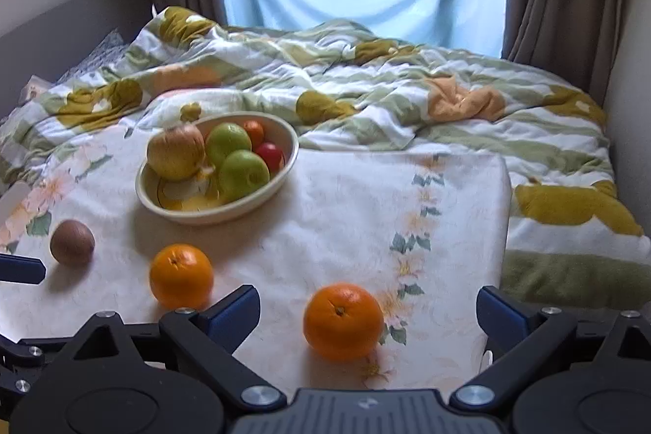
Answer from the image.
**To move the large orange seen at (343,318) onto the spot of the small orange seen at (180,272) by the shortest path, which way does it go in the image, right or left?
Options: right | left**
left

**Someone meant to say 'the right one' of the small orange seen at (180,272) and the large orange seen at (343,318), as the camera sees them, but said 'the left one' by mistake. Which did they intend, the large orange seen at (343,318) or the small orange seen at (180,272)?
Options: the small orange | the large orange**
the large orange

